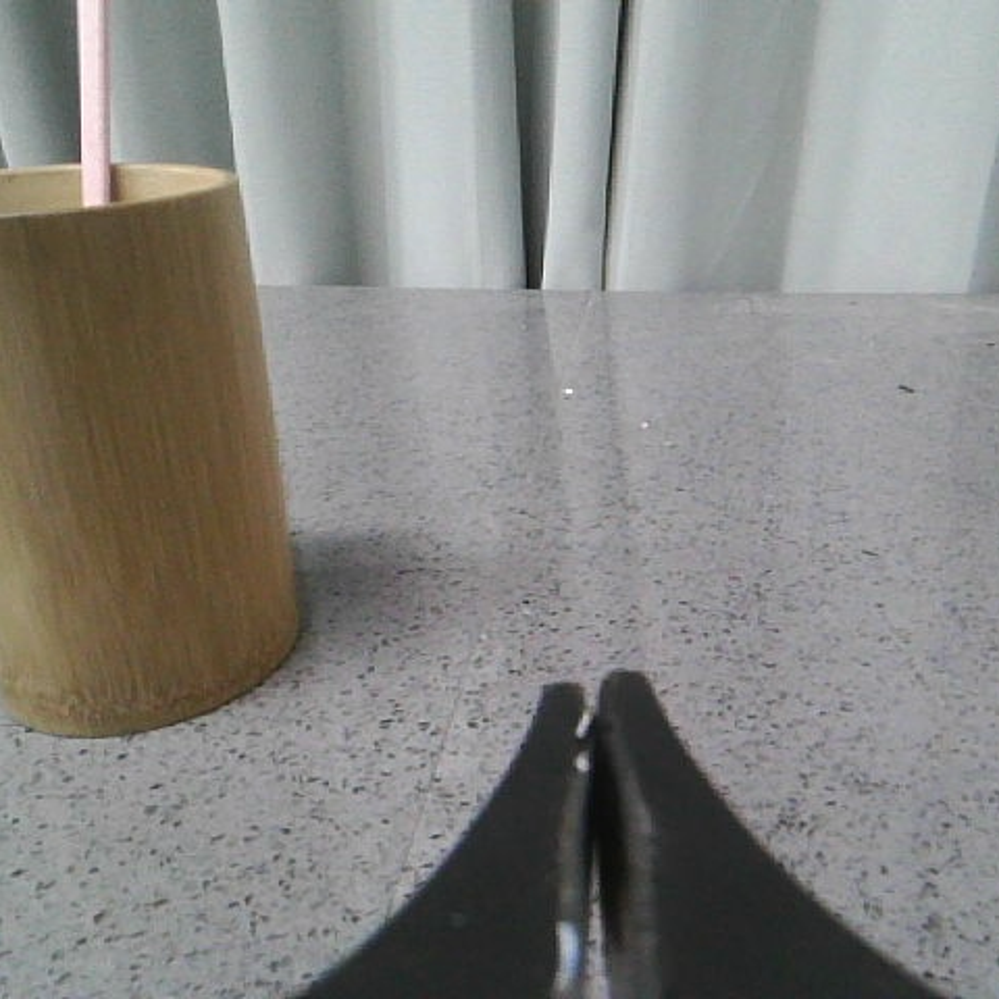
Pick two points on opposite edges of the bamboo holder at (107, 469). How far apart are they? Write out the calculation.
True size ≈ 14.9 cm
Edge pixels: (62, 167), (140, 730)
Apparent size = √((140 - 62)² + (730 - 167)²) = 568 px
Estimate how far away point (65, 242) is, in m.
0.212
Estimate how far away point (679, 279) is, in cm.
67.4
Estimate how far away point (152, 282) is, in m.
0.224
